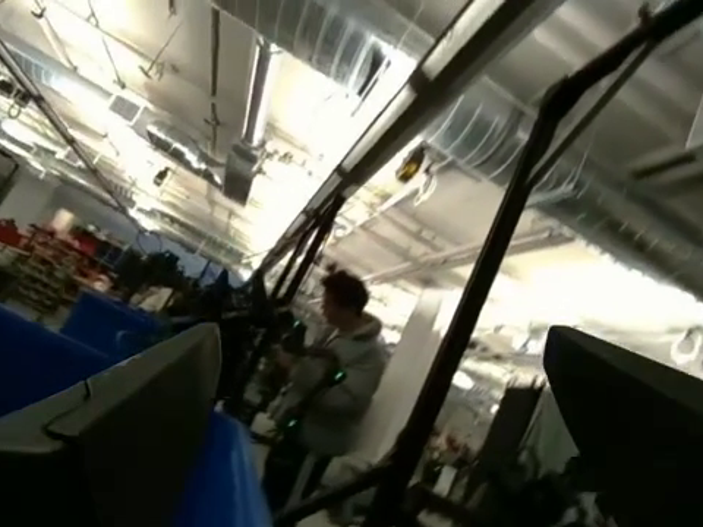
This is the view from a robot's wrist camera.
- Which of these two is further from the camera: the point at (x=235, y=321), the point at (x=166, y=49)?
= point at (x=166, y=49)
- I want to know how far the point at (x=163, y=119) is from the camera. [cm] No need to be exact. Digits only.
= 483
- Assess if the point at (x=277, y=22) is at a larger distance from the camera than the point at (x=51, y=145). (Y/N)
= N.
